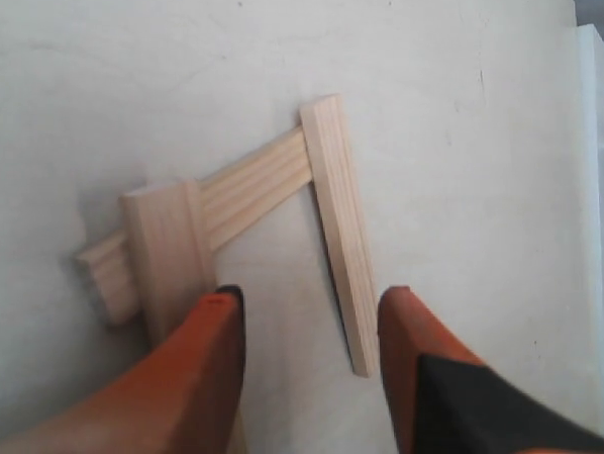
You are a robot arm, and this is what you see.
(1) What's the left-right and up-down distance between where the gripper is pointing and the cross stick @ (254, 186)? Roughly is fine. Answer in a sentence.
Solution: Shift it 2 cm to the left and 2 cm up.
(2) tool tip to the side stick @ (342, 232), distance please
Roughly is fine. Tell me briefly.
Solution: About 7 cm.
(3) Along the tool's pointing axis, how far past the tip is the cross stick @ (254, 186)? Roughly is fine. Tell me briefly.
Solution: Around 5 cm forward.
